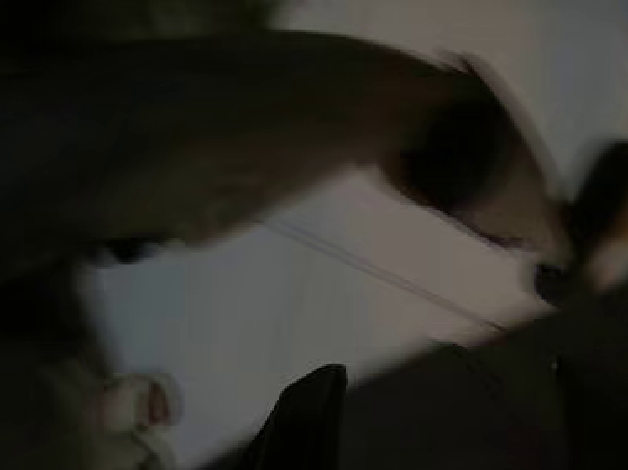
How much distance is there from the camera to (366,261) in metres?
0.987

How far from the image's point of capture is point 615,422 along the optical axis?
0.277ft

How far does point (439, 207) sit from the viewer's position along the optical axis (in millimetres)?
419

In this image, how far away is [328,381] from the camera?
10.0cm
